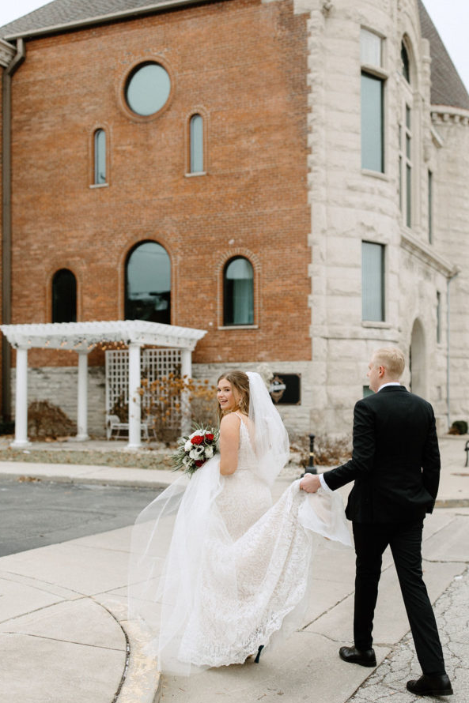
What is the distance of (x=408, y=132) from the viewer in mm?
27206

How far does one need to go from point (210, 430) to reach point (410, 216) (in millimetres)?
23720

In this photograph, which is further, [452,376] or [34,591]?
[452,376]

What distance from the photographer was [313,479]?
4647 millimetres

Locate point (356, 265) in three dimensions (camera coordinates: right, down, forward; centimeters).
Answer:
(335, -238, 2107)

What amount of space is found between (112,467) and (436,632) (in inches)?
462

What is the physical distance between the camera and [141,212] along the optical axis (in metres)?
22.7

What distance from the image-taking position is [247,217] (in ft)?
69.6

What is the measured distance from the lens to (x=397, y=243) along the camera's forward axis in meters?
22.7

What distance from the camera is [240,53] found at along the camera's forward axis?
21.5 m

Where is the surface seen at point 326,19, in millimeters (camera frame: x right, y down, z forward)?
(2517, -9119, 21128)

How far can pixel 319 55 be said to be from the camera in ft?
68.0

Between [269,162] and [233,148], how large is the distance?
1.20 meters

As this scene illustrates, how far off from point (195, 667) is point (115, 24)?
22.4 m

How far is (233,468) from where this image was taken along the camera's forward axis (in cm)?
488

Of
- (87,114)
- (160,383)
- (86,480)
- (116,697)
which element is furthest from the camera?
(87,114)

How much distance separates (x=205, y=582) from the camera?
469cm

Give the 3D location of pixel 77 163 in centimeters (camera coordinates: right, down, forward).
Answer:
(-481, -579, 2361)

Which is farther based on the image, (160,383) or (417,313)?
(417,313)

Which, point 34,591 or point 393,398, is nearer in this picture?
point 393,398

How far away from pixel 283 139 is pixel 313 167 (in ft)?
4.06

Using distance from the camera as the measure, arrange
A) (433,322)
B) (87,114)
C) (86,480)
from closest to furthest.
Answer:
(86,480) → (87,114) → (433,322)

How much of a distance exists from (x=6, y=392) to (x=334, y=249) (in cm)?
1113
